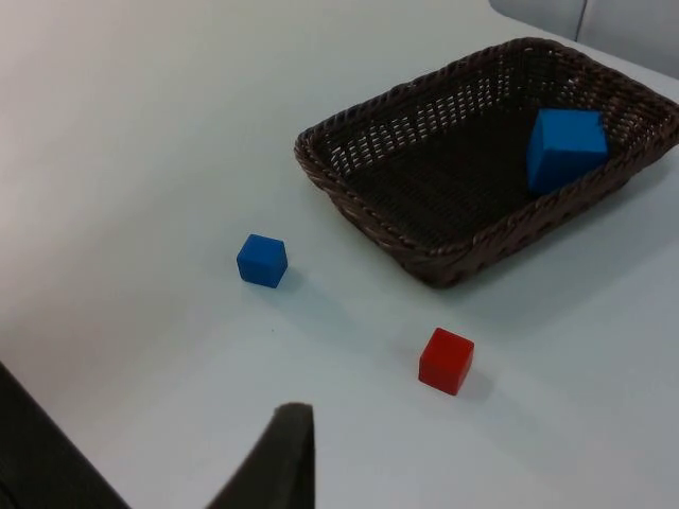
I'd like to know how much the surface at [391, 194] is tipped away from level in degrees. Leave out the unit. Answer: 1
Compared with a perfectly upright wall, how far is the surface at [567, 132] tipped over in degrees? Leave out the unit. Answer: 87
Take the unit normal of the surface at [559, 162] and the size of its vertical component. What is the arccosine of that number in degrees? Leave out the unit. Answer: 87
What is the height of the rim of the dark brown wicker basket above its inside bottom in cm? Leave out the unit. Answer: 5.4
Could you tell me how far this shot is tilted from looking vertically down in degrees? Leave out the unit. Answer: 43
